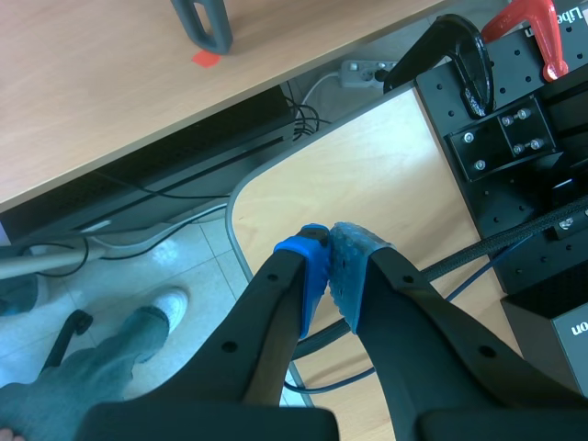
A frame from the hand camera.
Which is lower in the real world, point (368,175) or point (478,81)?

point (368,175)

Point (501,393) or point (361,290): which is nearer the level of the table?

point (361,290)

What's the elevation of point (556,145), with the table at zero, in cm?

approximately 6.7 centimetres

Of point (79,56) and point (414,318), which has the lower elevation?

point (79,56)

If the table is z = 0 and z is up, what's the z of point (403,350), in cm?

approximately 29.4 centimetres

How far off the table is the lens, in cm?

approximately 37.9 centimetres

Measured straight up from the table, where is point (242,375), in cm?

approximately 31.8 centimetres

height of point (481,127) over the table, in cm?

approximately 2.0 centimetres

